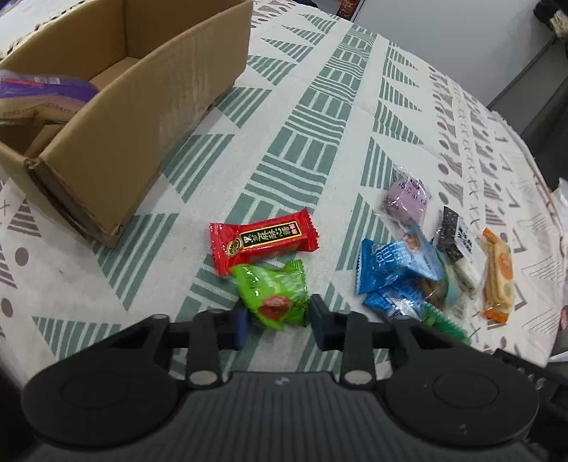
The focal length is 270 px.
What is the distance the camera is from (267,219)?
7.22 inches

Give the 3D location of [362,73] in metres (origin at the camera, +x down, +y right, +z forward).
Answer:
(-0.232, 0.116, 0.310)

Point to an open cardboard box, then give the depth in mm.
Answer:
(117, 117), 91 mm

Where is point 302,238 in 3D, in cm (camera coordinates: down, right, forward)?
(0.1, 1.3, 16.5)

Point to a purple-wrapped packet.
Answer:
(43, 94)

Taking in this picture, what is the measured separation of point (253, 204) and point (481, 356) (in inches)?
6.40

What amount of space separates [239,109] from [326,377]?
0.736 ft

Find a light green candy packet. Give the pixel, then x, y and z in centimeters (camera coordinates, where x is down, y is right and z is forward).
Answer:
(275, 293), at (2.9, -0.3, 13.4)

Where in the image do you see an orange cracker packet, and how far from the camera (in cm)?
(499, 274), 20.2 cm

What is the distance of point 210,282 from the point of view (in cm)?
15.9

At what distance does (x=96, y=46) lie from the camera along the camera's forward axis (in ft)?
0.517

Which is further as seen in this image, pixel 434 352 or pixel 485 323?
pixel 485 323

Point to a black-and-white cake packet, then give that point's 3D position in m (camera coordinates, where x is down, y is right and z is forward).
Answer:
(458, 249), at (0.011, 0.154, 0.193)

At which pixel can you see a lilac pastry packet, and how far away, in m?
[407, 203], 0.203 m

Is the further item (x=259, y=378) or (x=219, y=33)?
(x=219, y=33)

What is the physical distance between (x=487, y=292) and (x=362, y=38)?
460 mm

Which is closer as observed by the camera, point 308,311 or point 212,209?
point 308,311

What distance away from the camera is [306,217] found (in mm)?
175

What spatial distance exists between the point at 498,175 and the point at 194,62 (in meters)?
0.435

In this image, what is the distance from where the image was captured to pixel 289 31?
0.324m

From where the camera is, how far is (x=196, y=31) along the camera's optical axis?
0.109m

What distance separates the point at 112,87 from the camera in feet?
0.257

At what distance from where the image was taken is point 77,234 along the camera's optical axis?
0.475ft
